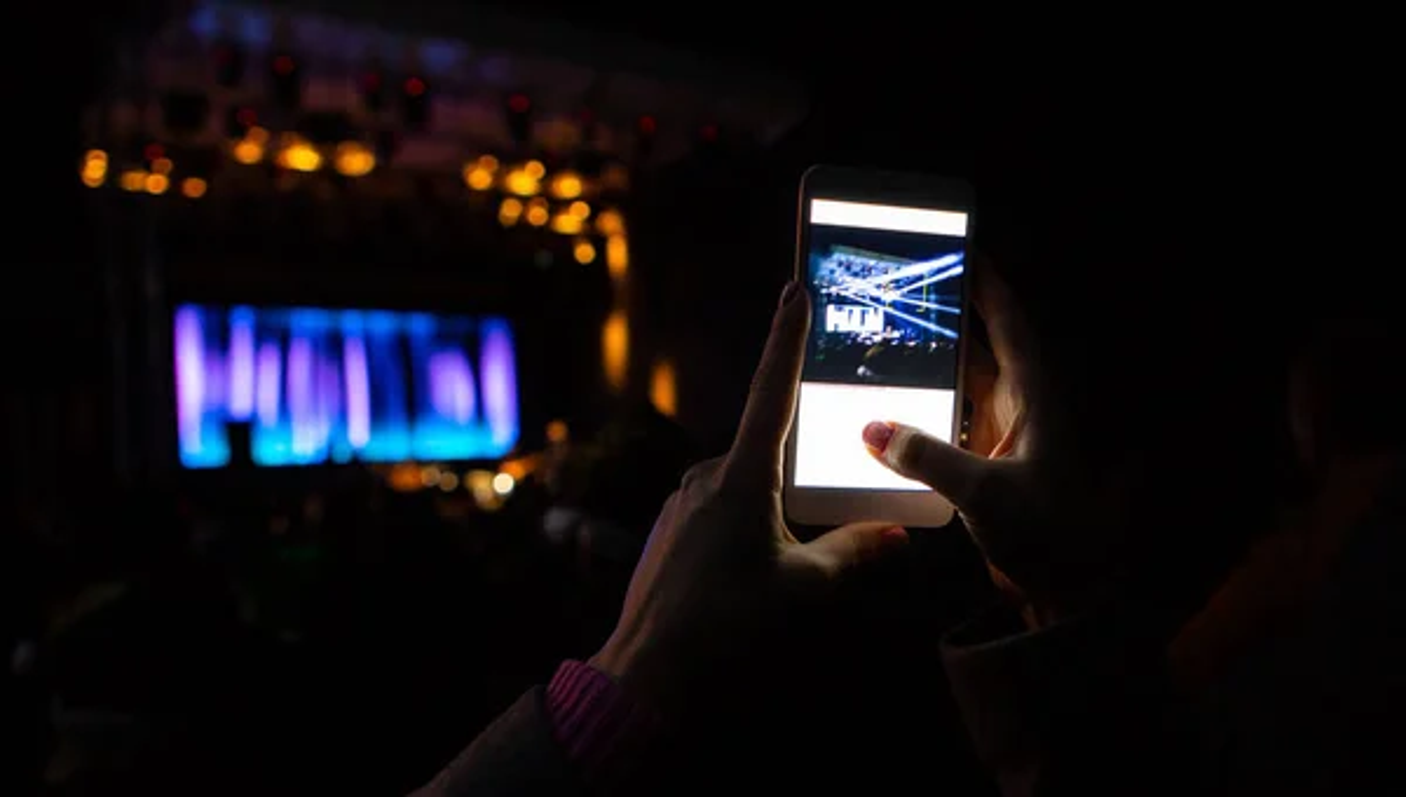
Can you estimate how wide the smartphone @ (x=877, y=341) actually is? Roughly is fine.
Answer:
6cm
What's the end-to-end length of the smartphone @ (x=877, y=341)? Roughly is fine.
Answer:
14cm
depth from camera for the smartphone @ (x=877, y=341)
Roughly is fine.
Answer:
61cm
